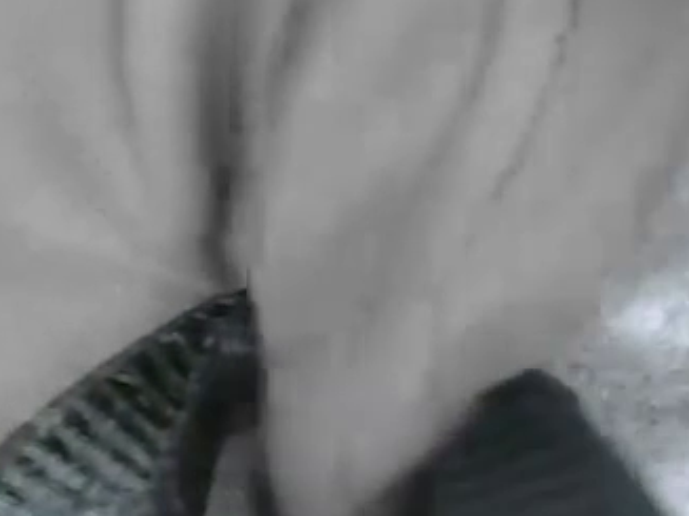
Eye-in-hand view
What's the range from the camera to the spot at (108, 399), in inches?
I'd say 4 in.

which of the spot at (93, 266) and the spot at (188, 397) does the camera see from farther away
The spot at (93, 266) sits farther back.

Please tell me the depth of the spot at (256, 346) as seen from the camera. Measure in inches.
Close to 5 in.

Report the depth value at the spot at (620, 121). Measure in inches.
Approximately 4 in.

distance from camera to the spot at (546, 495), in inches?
Its depth is about 4 in.

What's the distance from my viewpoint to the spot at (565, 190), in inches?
It's about 4 in away.

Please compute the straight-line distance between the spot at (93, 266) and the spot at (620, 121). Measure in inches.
About 3 in.

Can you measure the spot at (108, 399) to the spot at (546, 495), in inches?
I get 2 in.

